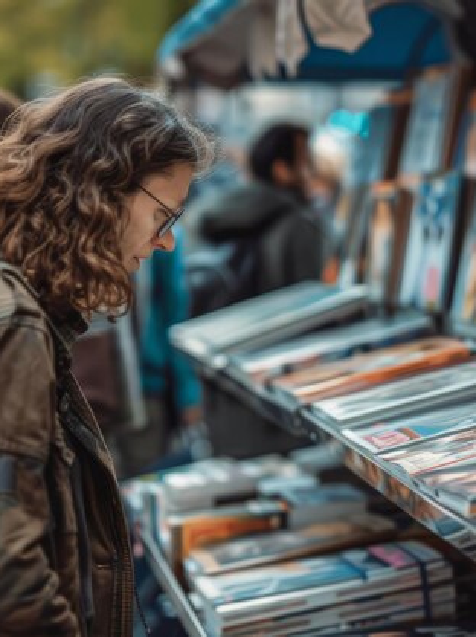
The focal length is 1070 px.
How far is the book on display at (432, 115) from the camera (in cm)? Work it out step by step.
Edge pixels: (441, 67), (418, 176)
Actual size ≈ 37.7 cm
Size in the image = √((441 − 418)² + (176 − 67)²) = 111 px
Distance = focal length × actual size ÷ size in the image = 1070 × 37.7 ÷ 111 = 363.4 cm
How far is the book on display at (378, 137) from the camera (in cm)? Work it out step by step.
Edge pixels: (389, 100), (368, 185)
Actual size ≈ 33.2 cm
Size in the image = √((389 − 368)² + (185 − 100)²) = 88 px
Distance = focal length × actual size ÷ size in the image = 1070 × 33.2 ÷ 88 = 403.7 cm
